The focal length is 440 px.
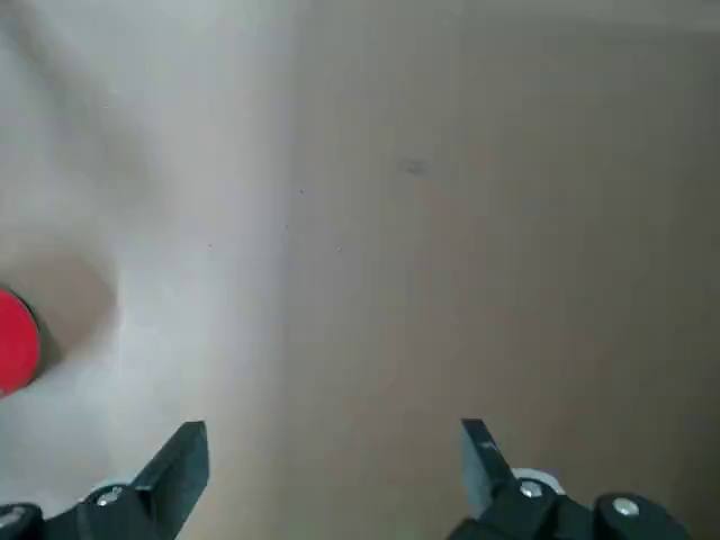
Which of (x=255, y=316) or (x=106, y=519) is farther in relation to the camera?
(x=255, y=316)

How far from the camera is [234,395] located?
0.663 m

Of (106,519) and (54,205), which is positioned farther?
(54,205)

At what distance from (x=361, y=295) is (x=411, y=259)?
8.9cm

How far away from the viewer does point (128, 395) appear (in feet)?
2.194

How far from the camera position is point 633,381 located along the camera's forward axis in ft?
2.108

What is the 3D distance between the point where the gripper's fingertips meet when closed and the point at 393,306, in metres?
0.486

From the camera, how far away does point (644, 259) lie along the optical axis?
62.0 centimetres

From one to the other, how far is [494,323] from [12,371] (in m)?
0.696

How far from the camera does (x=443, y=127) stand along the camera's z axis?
60.5 cm

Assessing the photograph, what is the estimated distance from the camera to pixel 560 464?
66.1 centimetres

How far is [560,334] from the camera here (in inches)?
25.06

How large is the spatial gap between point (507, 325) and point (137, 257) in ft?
1.818

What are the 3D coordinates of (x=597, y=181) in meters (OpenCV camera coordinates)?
(0.332, -0.127, 0.608)

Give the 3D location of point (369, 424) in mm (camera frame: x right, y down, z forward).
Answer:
(12, 233, 663)

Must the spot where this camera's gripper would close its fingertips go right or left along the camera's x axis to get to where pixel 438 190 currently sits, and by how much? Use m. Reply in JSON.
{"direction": "right", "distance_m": 0.117}

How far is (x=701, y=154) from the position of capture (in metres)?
0.599

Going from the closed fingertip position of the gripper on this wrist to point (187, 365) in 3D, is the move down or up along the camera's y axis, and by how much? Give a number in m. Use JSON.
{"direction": "down", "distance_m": 0.087}

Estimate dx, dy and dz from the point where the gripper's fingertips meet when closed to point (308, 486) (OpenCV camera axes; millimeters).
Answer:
(-74, 282, 523)

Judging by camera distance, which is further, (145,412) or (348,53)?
(145,412)

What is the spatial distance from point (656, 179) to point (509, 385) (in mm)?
359

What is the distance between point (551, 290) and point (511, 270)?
67mm

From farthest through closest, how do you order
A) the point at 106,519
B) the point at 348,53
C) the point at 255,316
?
the point at 255,316
the point at 348,53
the point at 106,519

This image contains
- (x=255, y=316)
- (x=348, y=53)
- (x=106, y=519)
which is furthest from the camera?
(x=255, y=316)

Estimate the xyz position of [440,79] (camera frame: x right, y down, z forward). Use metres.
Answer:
(0.109, -0.265, 0.596)

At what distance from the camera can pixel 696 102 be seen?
0.591 metres

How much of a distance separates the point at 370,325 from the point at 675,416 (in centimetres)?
47.8
